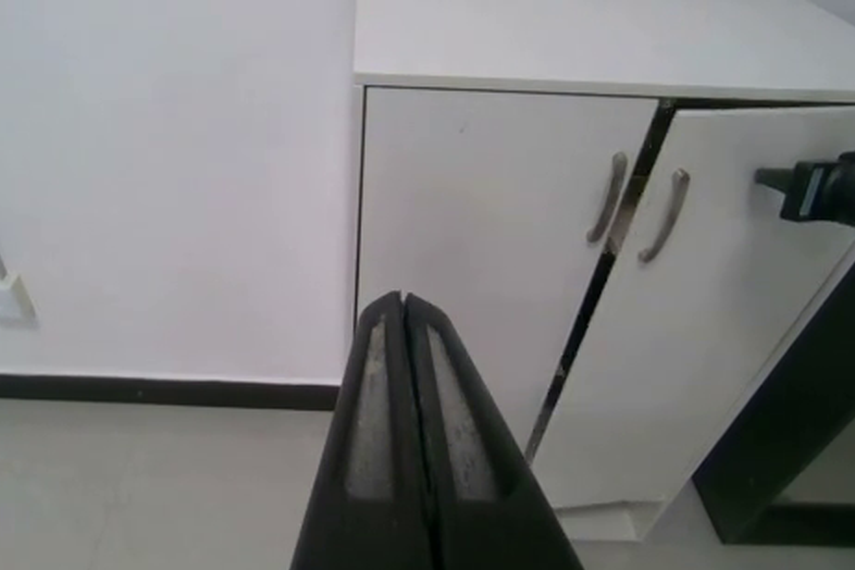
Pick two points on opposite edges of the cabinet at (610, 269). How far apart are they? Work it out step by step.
Actual size: about 46.7 cm
Opposite edges: (359, 269), (842, 269)
Apparent size = 842 - 359 = 483 px
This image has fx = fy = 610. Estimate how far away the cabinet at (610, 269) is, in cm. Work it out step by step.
Depth = focal length * actual size / apparent size = 610 * 46.7 / 483 = 59.0 cm
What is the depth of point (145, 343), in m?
1.043
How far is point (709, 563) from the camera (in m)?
0.985
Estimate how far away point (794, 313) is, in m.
0.625
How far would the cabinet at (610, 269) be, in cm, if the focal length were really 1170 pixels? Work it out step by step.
Depth = focal length * actual size / apparent size = 1170 * 46.7 / 483 = 113.1 cm
